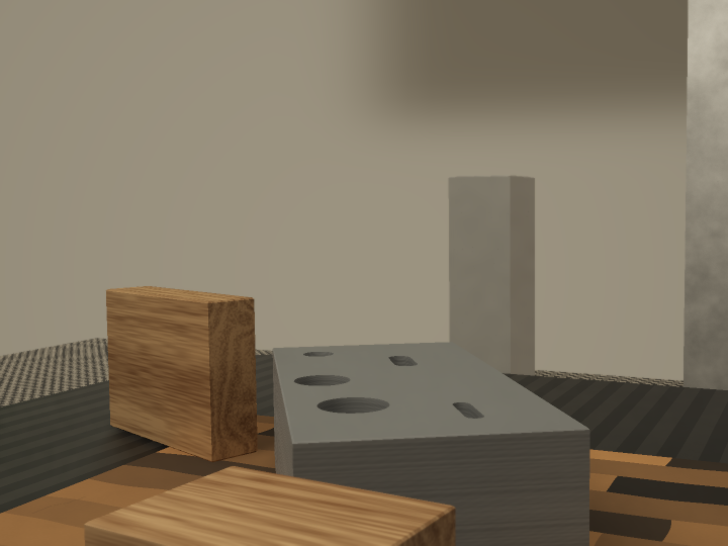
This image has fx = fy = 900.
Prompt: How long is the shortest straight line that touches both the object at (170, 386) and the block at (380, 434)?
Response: Approximately 2.3 cm

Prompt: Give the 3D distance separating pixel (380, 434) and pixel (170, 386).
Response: Approximately 21.7 cm

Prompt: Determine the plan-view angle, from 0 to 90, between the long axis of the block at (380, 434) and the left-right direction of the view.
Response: Approximately 82 degrees

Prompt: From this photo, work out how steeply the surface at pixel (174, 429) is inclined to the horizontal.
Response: Approximately 90 degrees

